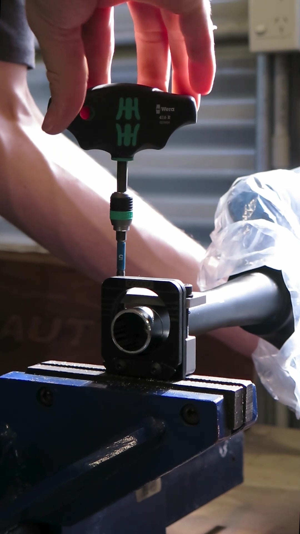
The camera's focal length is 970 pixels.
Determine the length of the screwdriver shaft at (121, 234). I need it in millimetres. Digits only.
77
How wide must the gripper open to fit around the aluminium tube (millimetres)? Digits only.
32
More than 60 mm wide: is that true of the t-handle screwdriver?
Yes.
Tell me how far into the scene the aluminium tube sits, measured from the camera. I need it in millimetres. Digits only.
653
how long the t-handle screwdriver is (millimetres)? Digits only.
128
